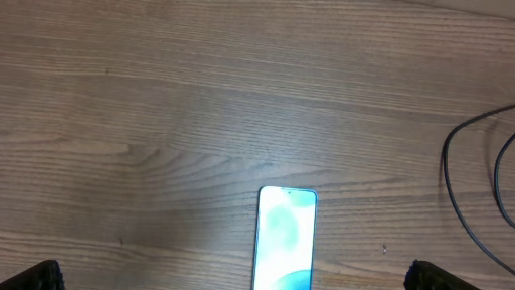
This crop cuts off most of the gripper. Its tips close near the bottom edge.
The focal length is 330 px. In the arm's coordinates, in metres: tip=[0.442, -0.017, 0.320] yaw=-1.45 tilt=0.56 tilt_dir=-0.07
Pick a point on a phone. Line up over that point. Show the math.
Phone: at (283, 260)
Going straight down, the gripper lands at: (195, 215)
Error right in the image ≈ 0.112 m
Error up in the image ≈ -0.057 m
Image right, in the arm's axes = (cos(yaw), sin(yaw)) = (cos(-1.45), sin(-1.45)) = (0.121, -0.993)
Image up, in the arm's axes = (-sin(yaw), cos(yaw)) = (0.993, 0.121)
Move = error right · image right + error up · image up = 0.112 · (0.121, -0.993) + (-0.057) · (0.993, 0.121) = (-0.043, -0.118) m
Goal = tip + move = (0.442, -0.017) + (-0.043, -0.118) = (0.399, -0.135) m
Length of the move = √((-0.043)² + (-0.118)²) = 0.126 m
Lined up before moving (within 0.02 m)? 0.126 ≥ 0.02, so no
